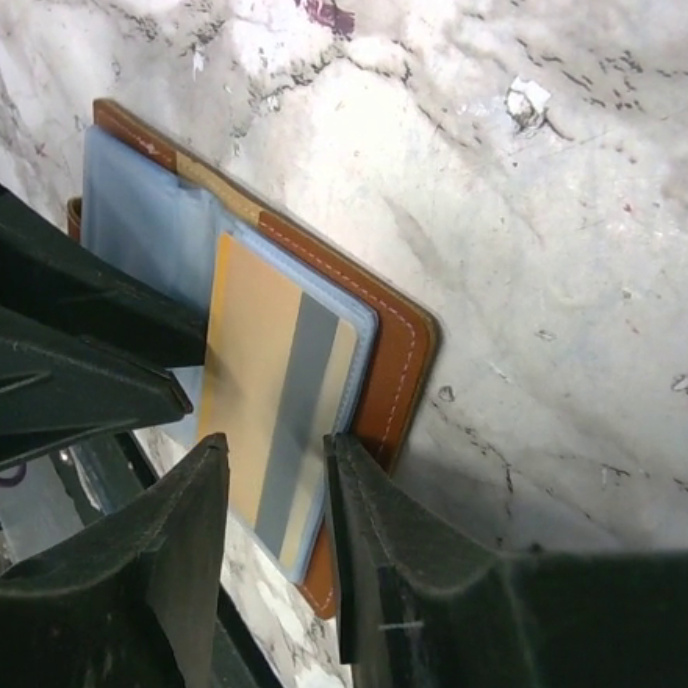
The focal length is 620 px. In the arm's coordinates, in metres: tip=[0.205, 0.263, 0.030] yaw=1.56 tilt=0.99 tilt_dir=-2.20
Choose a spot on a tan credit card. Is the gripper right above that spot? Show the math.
Tan credit card: pixel (279, 355)
Where the gripper would land: (309, 436)
Gap right in the picture ≈ -0.011 m
Gap up in the picture ≈ 0.019 m
Picture right, in the arm's axes = (cos(yaw), sin(yaw)) = (cos(1.56), sin(1.56)) = (0.011, 1.000)
Picture up, in the arm's axes = (-sin(yaw), cos(yaw)) = (-1.000, 0.011)
Move = gap right * picture right + gap up * picture up = -0.011 * (0.011, 1.000) + 0.019 * (-1.000, 0.011) = (-0.019, -0.011) m
Goal = tip + move = (0.205, 0.263) + (-0.019, -0.011) = (0.186, 0.252) m
Distance to move = sqrt((-0.019)^2 + (-0.011)^2) = 0.022 m
Lined up (within 0.02 m)? 0.022 >= 0.02, so no
